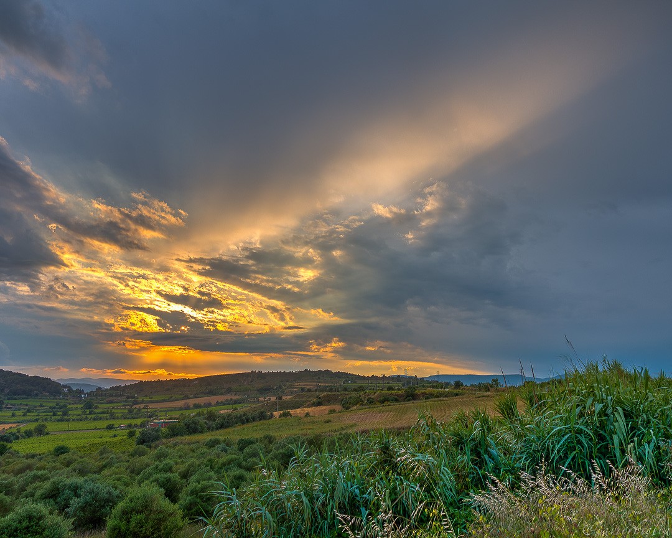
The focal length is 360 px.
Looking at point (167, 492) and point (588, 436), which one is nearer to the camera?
point (588, 436)

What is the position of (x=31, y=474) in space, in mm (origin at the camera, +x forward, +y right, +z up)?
(25594, -21391, -14399)

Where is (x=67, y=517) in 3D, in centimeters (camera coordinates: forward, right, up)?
(1672, -1232, -1140)

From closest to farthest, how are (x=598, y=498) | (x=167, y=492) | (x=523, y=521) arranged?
(x=523, y=521), (x=598, y=498), (x=167, y=492)

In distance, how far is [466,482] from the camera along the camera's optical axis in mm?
6410

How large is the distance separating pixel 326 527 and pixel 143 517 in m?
7.66

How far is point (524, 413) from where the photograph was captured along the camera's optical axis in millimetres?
9117

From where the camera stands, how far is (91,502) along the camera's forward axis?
16.6m

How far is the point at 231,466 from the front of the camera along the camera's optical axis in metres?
27.8

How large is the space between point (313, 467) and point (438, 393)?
7786 centimetres

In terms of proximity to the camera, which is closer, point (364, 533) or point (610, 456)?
point (364, 533)

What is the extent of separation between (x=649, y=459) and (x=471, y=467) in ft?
8.90

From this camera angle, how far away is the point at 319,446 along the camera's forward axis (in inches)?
1296

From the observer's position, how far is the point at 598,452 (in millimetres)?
6500

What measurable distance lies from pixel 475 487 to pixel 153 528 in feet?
30.6

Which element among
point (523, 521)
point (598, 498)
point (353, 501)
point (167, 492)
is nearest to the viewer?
point (523, 521)

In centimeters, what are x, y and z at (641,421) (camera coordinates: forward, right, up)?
(666, 559, -278)

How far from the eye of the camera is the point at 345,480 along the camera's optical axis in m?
6.23

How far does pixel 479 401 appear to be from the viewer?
39.5 meters

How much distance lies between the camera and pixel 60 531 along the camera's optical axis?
10273mm

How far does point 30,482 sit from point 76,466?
34.2 ft

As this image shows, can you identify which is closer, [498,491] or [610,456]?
[498,491]

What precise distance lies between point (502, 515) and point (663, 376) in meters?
9.12
